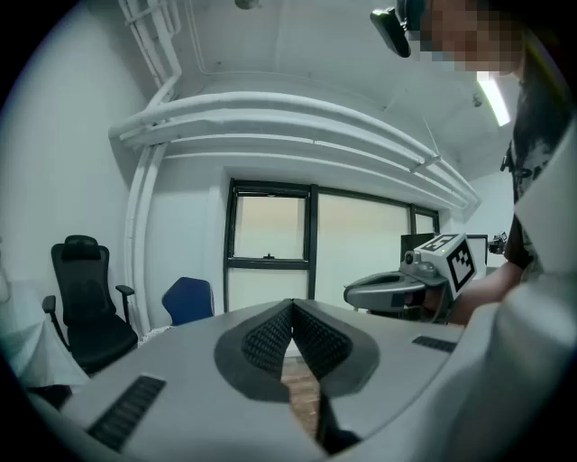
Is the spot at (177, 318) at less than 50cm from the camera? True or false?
False
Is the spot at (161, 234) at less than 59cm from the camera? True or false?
False
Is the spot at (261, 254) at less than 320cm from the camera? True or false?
True
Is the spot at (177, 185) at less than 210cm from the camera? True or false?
True
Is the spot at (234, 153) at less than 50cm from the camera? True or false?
False
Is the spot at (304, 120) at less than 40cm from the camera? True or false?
False
